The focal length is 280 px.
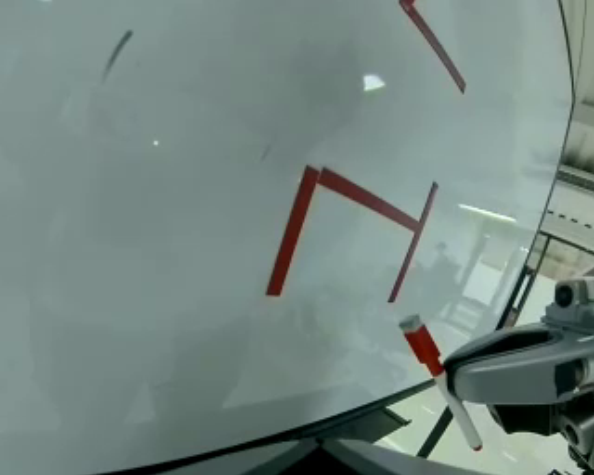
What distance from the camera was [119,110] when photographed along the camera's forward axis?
4.19 inches

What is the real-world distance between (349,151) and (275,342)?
5.44 inches

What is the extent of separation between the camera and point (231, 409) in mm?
175

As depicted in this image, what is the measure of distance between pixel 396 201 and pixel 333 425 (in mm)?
243

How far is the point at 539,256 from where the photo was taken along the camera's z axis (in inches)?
160.67

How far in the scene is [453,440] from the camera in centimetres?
165.8

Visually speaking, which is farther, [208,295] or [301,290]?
[301,290]

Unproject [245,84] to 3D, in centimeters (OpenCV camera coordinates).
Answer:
(-2.5, -7.5, 13.5)

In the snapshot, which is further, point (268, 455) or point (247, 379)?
point (247, 379)

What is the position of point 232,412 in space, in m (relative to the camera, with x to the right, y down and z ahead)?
(-0.050, 0.126, 0.176)

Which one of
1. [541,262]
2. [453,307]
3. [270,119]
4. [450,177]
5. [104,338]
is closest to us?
[104,338]

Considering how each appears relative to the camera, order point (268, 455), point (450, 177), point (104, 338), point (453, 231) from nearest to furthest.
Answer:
point (268, 455), point (104, 338), point (450, 177), point (453, 231)

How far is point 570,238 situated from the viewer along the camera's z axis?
355.0 cm

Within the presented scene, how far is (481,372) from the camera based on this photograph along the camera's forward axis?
0.131m

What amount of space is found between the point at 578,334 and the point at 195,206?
0.828ft

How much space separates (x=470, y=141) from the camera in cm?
27.7

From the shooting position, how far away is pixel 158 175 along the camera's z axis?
0.399 ft

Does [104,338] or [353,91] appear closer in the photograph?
[104,338]

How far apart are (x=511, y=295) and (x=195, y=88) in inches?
35.44

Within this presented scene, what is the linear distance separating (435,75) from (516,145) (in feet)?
0.909

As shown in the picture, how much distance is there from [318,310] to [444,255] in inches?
7.69

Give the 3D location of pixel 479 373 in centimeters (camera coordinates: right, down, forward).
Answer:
(10.8, 7.6, 13.1)

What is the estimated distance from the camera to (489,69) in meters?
0.268
